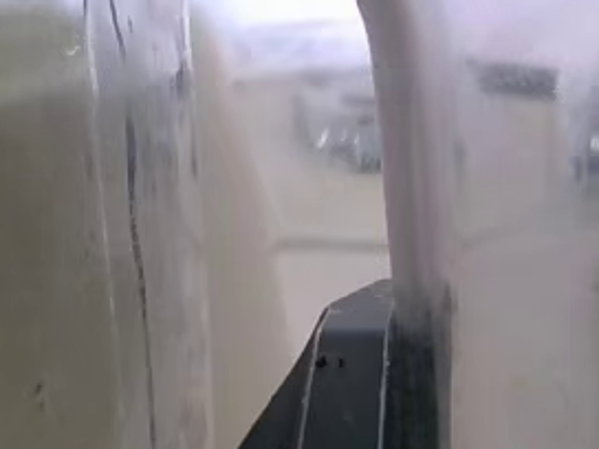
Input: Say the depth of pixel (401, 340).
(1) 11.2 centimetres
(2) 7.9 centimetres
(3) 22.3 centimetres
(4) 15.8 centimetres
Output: 2
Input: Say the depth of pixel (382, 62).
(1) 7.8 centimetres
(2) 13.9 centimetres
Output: 1
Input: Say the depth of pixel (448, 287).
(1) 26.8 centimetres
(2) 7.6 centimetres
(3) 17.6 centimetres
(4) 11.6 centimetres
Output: 2
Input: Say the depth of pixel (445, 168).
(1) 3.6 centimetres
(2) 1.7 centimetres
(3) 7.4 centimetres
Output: 3
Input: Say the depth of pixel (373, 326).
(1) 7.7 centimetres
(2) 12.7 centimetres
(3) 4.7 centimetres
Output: 1
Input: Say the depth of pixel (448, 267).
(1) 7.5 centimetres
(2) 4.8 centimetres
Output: 1
